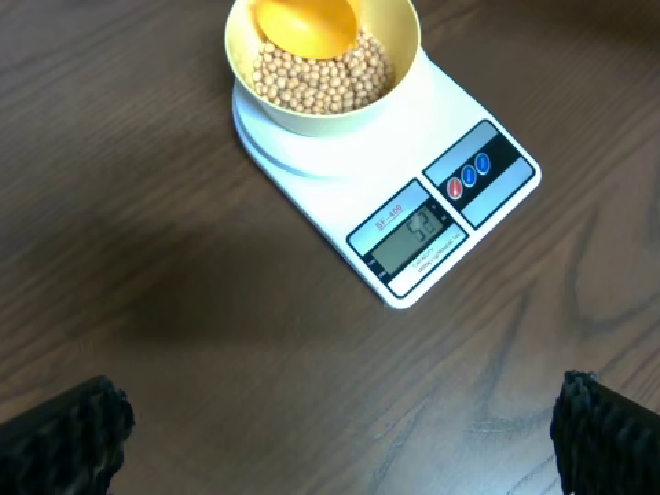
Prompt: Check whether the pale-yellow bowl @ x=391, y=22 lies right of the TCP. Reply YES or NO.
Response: YES.

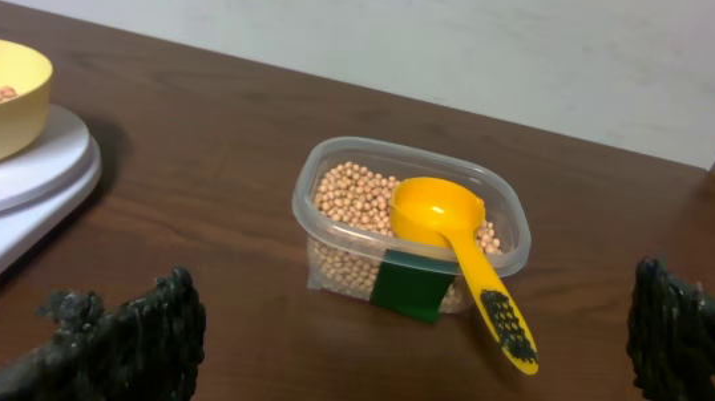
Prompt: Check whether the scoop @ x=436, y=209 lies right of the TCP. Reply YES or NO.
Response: YES.

